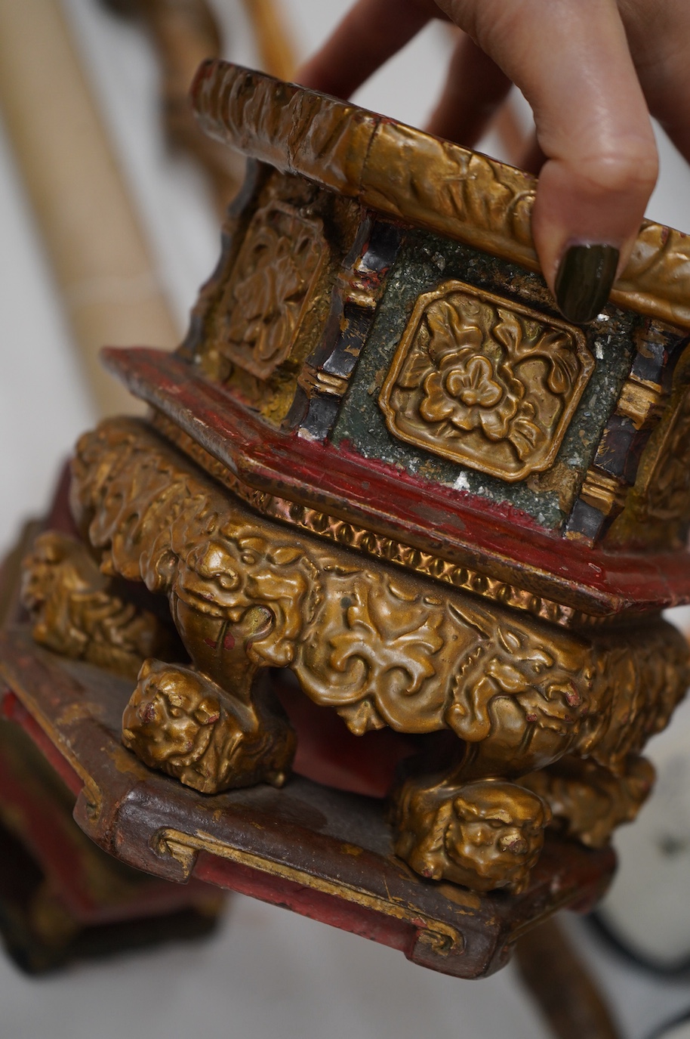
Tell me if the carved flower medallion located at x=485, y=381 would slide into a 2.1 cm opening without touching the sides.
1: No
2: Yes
1
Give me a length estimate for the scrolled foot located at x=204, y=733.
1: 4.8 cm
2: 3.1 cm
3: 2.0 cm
2
